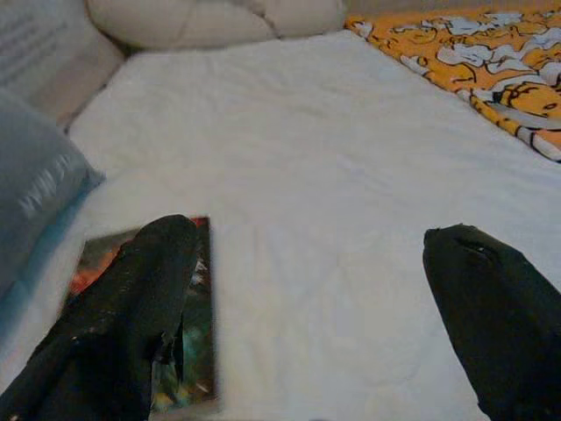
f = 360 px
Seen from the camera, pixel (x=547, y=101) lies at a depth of 59.5 centimetres.
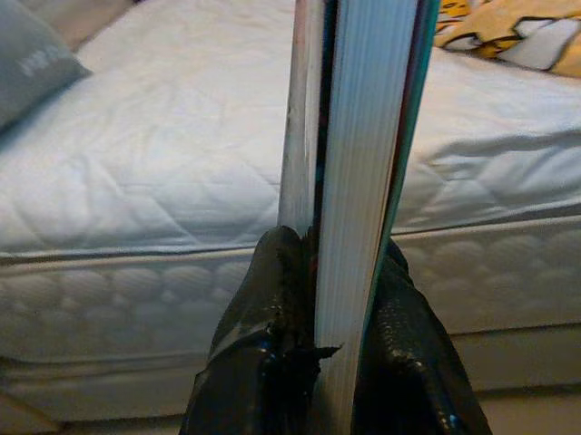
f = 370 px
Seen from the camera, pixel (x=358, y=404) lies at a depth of 6.4 centimetres.
